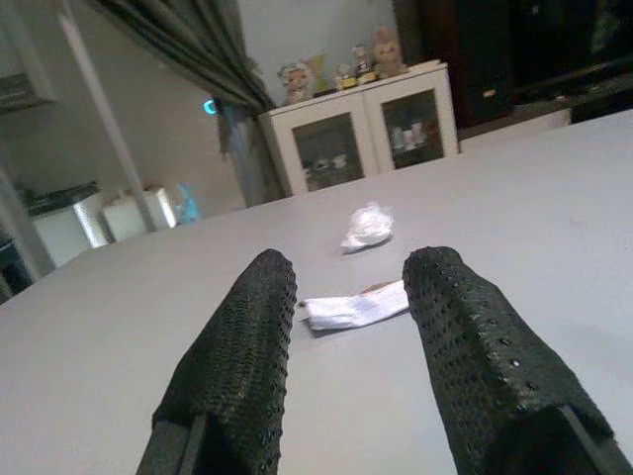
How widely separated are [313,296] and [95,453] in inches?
7.94

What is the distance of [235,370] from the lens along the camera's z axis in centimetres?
6.1

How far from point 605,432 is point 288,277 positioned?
0.063m

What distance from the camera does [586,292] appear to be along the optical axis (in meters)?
0.279

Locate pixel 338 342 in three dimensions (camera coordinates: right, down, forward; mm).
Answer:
(15, 80, 299)

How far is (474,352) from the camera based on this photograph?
2.55 inches

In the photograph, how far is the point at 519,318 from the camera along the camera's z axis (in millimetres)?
68

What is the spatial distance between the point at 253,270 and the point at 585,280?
0.960 ft

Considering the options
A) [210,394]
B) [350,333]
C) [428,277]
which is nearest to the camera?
[210,394]

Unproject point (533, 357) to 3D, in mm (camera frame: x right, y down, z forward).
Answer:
(33, 19, 61)

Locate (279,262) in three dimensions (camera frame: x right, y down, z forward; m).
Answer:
(-0.009, 0.006, 0.094)

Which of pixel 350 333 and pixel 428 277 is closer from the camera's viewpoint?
pixel 428 277

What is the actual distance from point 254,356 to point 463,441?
40mm

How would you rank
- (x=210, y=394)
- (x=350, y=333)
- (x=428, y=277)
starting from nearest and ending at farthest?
(x=210, y=394), (x=428, y=277), (x=350, y=333)

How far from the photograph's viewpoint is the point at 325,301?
0.321 metres

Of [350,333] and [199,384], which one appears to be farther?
[350,333]

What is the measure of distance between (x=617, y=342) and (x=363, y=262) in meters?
0.233

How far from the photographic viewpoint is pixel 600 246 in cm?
32.9

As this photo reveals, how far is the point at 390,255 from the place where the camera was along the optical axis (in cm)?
42.1

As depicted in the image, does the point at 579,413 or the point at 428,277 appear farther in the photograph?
the point at 428,277

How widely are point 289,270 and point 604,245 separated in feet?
1.099

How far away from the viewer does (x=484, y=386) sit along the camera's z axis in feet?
0.201

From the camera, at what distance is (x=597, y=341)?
0.762ft
